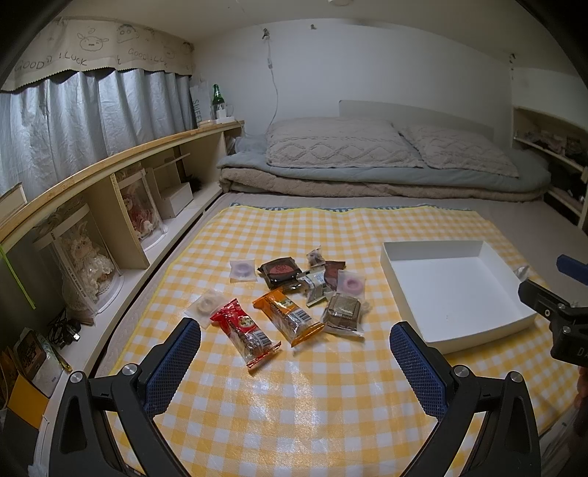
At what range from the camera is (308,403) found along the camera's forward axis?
0.831 ft

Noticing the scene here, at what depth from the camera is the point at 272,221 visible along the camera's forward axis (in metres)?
0.667

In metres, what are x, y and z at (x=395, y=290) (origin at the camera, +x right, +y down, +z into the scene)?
(0.188, 0.061, 0.386)

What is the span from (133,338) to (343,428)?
36.0 centimetres

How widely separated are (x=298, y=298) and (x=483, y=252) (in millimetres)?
473

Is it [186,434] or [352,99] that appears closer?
[186,434]

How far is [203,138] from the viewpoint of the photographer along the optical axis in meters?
0.899

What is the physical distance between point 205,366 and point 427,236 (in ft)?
1.979

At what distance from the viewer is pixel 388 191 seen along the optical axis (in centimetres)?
85.0

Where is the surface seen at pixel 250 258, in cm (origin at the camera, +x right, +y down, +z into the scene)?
(-9.2, 0.4, 52.1)

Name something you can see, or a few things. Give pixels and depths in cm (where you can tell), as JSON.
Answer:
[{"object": "dark red-labelled packet", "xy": [281, 270], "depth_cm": 44.7}, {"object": "white ring sweet", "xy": [206, 303]}, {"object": "yellow checked cloth", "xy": [331, 235], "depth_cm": 60.2}, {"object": "pink ring sweet", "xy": [352, 283]}, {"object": "purple ring sweet", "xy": [243, 270]}, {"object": "orange packet", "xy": [289, 317], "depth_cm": 33.5}]

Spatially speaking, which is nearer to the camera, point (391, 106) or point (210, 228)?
point (210, 228)

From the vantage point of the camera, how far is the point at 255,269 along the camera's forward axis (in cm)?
49.0

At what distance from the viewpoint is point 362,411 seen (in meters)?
0.237

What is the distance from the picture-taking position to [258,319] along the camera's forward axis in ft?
1.241

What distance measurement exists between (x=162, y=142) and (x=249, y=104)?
76.9 centimetres

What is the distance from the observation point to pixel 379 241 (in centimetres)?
55.9

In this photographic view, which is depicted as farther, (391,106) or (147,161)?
(391,106)
